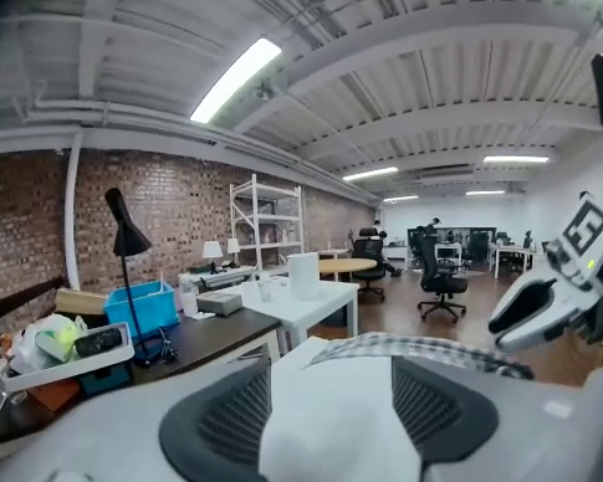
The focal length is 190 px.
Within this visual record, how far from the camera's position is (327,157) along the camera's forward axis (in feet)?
13.40

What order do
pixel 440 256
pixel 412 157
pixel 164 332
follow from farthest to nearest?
pixel 440 256 → pixel 412 157 → pixel 164 332

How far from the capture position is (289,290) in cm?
111.5

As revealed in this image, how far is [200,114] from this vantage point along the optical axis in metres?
1.66

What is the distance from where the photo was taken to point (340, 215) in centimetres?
526.7

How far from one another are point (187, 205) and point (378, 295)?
3310mm

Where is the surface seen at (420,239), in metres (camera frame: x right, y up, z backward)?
(1.514, 0.058, -2.119)

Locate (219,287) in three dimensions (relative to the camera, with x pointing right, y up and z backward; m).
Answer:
(-0.882, -0.474, -1.925)

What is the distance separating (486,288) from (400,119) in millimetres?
3333

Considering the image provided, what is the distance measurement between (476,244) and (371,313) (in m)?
4.52

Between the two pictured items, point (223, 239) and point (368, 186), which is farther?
point (368, 186)

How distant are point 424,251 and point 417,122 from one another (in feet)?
6.50

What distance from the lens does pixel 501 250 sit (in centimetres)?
298.4

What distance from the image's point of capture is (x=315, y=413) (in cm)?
24.6

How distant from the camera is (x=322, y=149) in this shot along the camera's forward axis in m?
3.42

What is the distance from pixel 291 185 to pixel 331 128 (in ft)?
5.51

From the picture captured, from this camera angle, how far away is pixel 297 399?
28.6 cm

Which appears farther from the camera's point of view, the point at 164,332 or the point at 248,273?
the point at 248,273

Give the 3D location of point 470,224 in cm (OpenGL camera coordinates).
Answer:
(474.2, 64.2, -411.1)

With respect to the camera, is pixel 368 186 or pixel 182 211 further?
pixel 368 186

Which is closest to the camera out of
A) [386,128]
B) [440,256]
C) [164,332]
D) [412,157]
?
[164,332]

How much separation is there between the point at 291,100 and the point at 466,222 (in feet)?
17.67

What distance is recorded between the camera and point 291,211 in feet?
12.91
